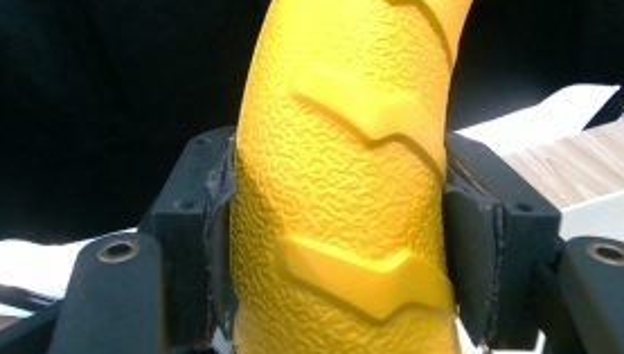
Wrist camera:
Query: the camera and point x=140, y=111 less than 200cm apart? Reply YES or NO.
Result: YES
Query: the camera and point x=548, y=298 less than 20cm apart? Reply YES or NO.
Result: YES
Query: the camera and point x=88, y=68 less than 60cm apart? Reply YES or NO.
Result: NO
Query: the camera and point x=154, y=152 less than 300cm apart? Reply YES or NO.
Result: YES
